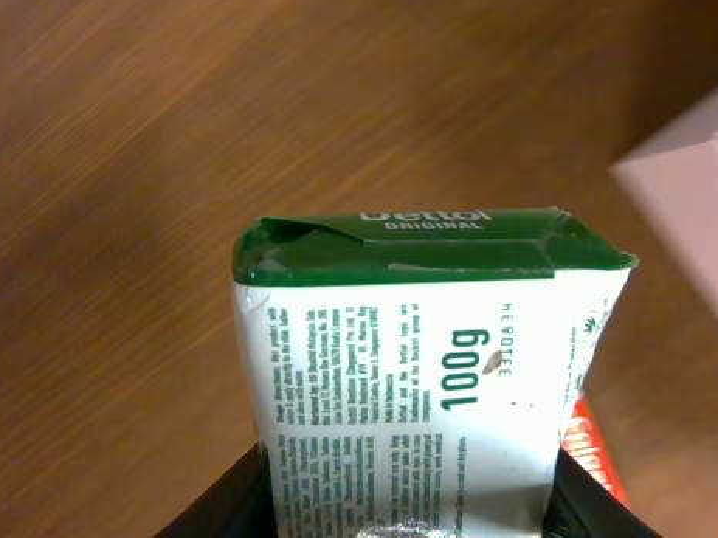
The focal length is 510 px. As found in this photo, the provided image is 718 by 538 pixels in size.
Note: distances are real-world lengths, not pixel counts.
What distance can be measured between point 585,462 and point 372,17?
0.23 m

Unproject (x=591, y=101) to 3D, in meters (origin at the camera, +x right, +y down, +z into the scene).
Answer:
(0.105, -0.076, 0.218)

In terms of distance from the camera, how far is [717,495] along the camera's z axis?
0.23 m

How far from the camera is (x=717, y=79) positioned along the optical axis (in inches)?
8.10

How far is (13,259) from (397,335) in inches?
11.55

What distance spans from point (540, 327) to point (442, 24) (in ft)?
0.67

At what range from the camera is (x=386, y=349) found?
62 millimetres

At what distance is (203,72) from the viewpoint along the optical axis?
253 millimetres

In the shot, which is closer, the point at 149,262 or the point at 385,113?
the point at 385,113

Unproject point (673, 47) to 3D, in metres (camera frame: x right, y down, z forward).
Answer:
(0.139, -0.098, 0.208)

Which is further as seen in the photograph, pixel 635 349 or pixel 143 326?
pixel 143 326

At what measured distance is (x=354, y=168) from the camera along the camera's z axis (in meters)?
0.24

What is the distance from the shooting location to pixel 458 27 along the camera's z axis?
22.6 centimetres

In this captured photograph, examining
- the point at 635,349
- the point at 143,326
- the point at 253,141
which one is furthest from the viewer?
the point at 143,326

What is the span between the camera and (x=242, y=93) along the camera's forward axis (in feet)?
0.82

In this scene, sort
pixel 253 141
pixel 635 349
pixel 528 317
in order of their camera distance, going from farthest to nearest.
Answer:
pixel 253 141, pixel 635 349, pixel 528 317

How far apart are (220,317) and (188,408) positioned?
5.4cm

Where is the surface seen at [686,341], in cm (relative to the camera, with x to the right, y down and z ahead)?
(15.3, 3.4, 22.0)

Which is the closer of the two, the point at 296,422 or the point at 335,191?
the point at 296,422

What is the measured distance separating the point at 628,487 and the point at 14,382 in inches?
12.98

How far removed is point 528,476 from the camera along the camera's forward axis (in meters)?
0.07

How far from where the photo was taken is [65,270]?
280mm

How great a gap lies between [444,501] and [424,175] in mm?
183
